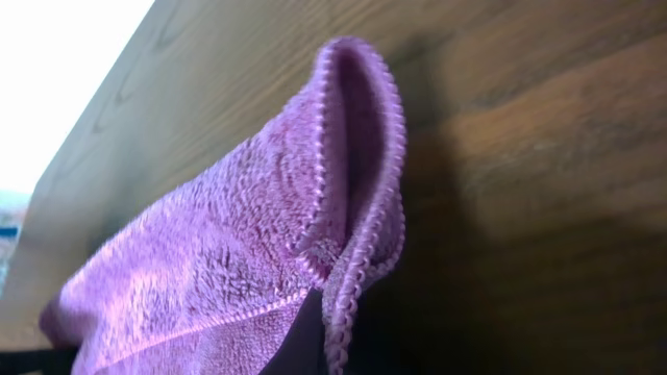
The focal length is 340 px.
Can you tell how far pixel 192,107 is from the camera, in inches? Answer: 8.8 in
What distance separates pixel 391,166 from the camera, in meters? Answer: 0.092 m
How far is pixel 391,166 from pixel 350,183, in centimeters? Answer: 1.6 cm
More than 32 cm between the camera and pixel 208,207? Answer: no
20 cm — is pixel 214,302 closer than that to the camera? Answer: yes
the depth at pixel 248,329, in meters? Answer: 0.123 m
